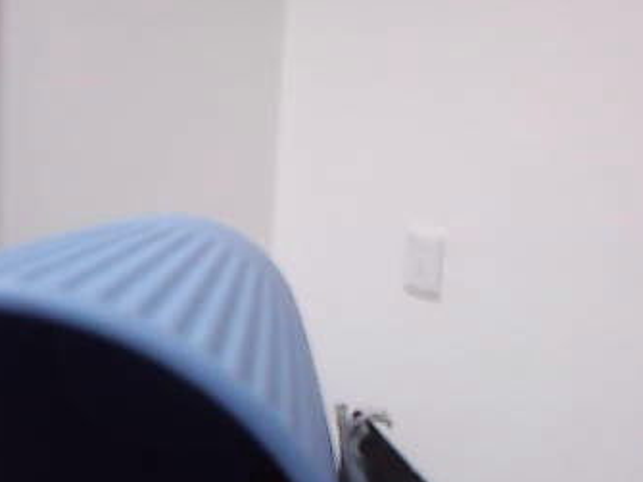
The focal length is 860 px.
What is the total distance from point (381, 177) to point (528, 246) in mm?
282

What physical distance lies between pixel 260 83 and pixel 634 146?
62.5 cm

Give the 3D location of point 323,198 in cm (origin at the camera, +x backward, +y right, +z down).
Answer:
(-136.3, 0.3, -6.7)

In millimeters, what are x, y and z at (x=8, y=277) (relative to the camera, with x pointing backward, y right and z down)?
(-93, -33, 4)

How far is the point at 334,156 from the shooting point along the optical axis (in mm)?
1336

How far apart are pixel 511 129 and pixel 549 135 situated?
0.193ft

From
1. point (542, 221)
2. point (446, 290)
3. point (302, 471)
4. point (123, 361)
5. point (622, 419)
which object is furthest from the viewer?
point (446, 290)

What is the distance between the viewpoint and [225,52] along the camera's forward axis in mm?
1326

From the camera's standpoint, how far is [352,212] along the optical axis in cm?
130.9

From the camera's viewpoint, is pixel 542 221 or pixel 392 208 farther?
pixel 392 208

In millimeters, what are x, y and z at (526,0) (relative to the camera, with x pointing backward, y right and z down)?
(-1044, 246, -287)

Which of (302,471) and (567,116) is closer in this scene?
(302,471)

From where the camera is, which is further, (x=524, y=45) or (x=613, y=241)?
(x=524, y=45)

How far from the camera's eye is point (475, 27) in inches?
43.65

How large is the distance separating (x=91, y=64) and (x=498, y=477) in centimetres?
79.2

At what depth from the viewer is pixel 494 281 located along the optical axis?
43.14 inches

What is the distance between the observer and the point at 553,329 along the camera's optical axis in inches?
40.47

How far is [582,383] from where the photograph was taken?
3.273 feet

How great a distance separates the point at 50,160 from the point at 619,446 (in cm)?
83.8

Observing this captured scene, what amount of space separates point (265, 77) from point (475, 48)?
381mm

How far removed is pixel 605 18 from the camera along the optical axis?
95.9cm

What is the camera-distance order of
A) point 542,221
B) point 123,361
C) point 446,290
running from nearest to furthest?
point 123,361 → point 542,221 → point 446,290

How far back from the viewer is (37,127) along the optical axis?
1215mm
